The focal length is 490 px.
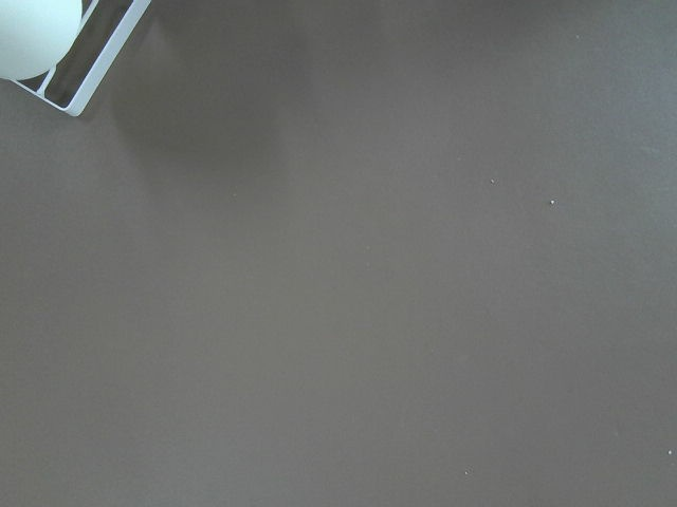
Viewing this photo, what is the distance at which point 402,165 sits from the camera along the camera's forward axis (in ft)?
1.111

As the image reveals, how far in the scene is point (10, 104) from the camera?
35.8 cm

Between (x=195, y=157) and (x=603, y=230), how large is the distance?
0.284m

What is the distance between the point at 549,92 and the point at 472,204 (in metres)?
0.093

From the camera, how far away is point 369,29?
34.5 cm

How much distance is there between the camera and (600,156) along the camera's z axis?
33.1 centimetres

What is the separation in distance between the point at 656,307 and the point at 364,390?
201 millimetres

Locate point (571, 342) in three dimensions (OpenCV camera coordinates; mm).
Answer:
(154, 57, 326)

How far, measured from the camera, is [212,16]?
1.154 ft

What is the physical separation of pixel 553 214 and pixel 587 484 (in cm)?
17.9

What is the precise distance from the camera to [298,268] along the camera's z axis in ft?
1.114

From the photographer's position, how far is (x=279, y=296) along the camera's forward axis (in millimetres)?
339

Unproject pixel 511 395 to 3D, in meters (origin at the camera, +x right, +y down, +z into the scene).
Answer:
(0.114, 0.093, 0.327)

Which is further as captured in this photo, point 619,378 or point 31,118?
point 31,118

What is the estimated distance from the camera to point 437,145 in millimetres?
338

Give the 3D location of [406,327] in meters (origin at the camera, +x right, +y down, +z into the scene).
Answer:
(0.046, 0.049, 0.333)

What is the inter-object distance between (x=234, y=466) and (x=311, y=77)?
0.274 metres

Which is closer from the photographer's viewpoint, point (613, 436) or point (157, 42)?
point (613, 436)

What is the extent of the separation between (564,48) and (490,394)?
0.791 ft

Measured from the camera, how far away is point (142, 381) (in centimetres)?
34.2
